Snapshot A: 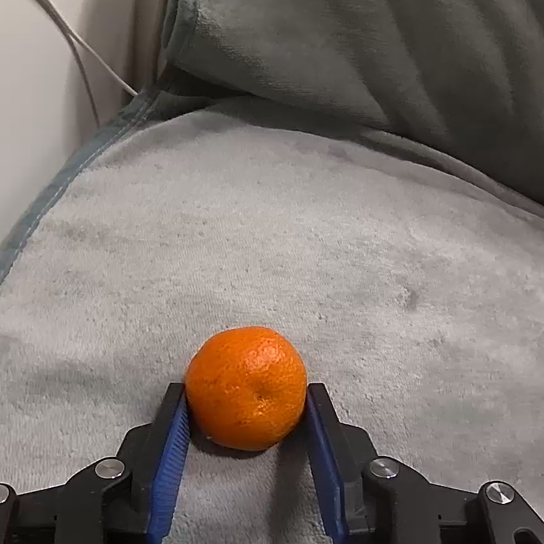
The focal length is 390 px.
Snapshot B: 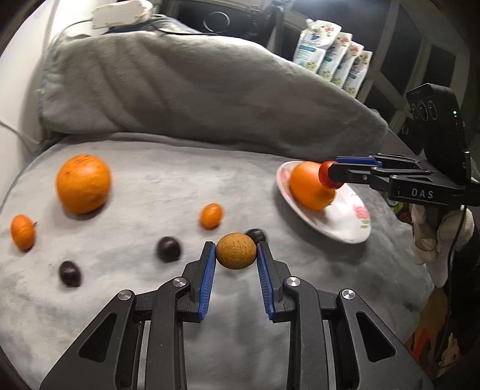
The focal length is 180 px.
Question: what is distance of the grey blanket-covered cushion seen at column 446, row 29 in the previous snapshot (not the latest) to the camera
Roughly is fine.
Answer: approximately 18 cm

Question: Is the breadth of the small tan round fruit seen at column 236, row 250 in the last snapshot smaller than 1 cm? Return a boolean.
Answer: false

